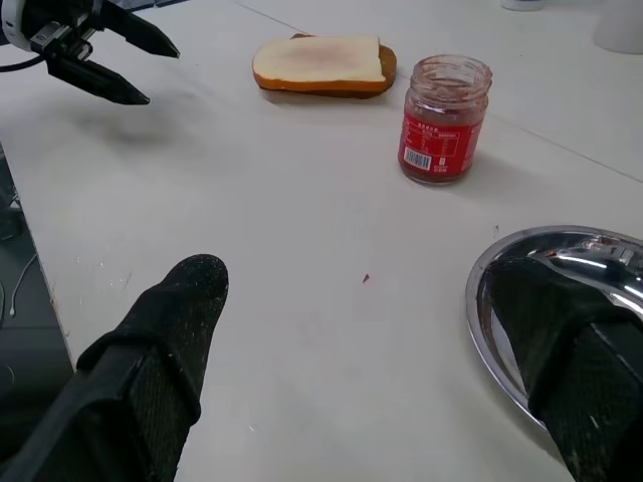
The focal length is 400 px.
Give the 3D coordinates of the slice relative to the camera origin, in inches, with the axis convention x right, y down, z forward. (-0.6, -7.4, 16.5)
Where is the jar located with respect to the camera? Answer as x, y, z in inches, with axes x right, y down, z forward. (3.4, -3.8, 10.2)
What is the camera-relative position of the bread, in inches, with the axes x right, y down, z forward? (1.7, -6.2, 15.5)
